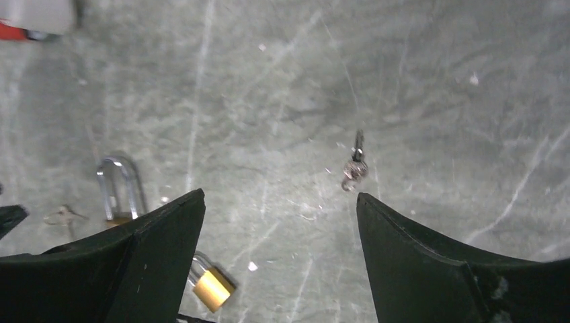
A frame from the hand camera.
**How far off is point column 257, row 221 from whoever took this picture? Use centimetres. Number only.**
24.4

**Tell me how far into the scene point column 364, row 45 sits, measured from the camera. Use centimetres. Number only.**
18.0

**For point column 472, row 28 and point column 324, row 310, whose distance to the camera is larger?**
point column 324, row 310

